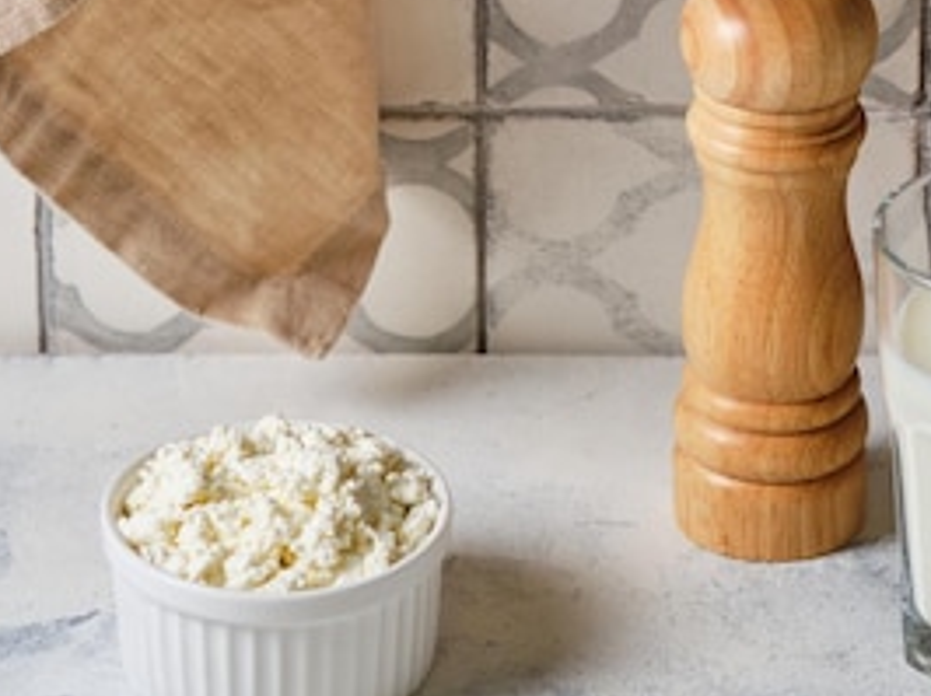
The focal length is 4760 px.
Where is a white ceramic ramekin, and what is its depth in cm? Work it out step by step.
Position in the image: (274, 638)
Edge pixels: (120, 638), (435, 641)
Span in pixels = sqrt((435 - 120)^2 + (641 - 638)^2) = 315 px
True span ≈ 8.0 cm
Distance = focal length * true span / span in pixels = 4760 * 8.0 / 315 = 120.9 cm
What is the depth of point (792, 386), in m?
1.278
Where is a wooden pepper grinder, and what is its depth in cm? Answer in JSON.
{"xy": [775, 257], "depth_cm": 126.9}
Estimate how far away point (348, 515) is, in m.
1.218
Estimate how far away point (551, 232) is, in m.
1.377
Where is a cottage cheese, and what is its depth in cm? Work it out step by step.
Position in the image: (278, 505)
Edge pixels: (120, 512), (439, 501)
Span in pixels = sqrt((439 - 120)^2 + (512 - 501)^2) = 319 px
True span ≈ 8.2 cm
Distance = focal length * true span / span in pixels = 4760 * 8.2 / 319 = 122.4 cm
